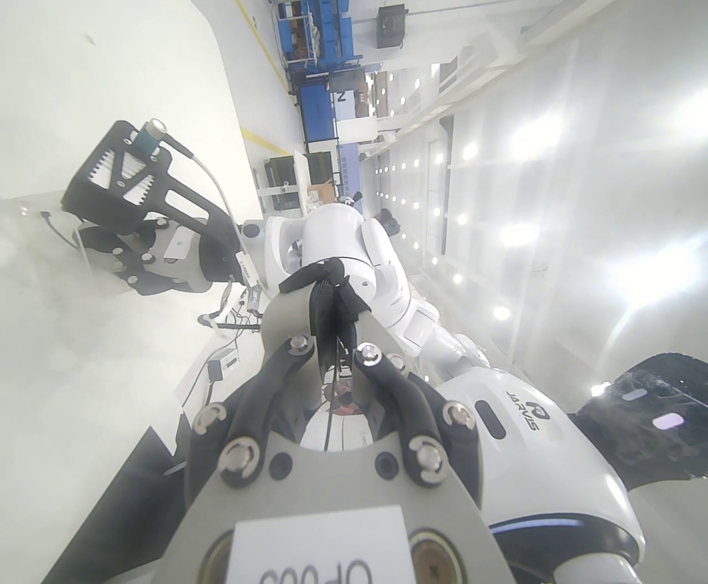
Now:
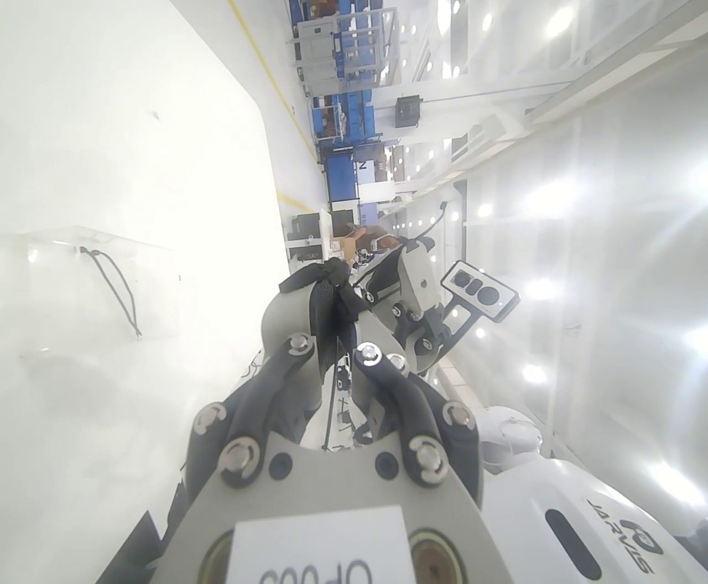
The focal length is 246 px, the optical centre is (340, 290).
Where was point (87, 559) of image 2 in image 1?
[110, 458]
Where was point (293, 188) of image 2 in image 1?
[263, 126]
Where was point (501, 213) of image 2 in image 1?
[487, 154]
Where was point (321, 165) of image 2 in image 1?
[293, 95]
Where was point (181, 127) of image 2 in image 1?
[118, 54]
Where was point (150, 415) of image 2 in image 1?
[142, 354]
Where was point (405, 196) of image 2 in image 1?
[388, 134]
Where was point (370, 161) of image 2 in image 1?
[350, 92]
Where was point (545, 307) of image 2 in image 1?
[518, 251]
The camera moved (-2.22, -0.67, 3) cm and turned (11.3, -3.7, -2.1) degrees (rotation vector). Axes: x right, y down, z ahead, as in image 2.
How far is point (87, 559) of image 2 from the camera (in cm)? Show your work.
Match in image 1: (110, 458)
Lens distortion: small
Without the rotation = (110, 458) rotated by (-11.3, 3.7, 2.1) degrees = (96, 517)
Disparity in y = 517 - 559 = -42 px
Pixels from centre = 517 - 290 = 227 px
Depth = (focal length · move down - pixels from centre · move ahead) / disparity = (246 · (-0.67) - 227 · 3) / (-42) = (-164.82 - 681) / (-42) = -845.82 / (-42) = 20.1 cm
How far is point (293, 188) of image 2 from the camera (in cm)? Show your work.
Match in image 1: (263, 126)
Lens distortion: small
Without the rotation = (263, 126) rotated by (-11.3, 3.7, 2.1) degrees = (291, 189)
Disparity in x = 291 - 293 = -2 px, too small to triangulate
Depth ≈ 389.5 cm
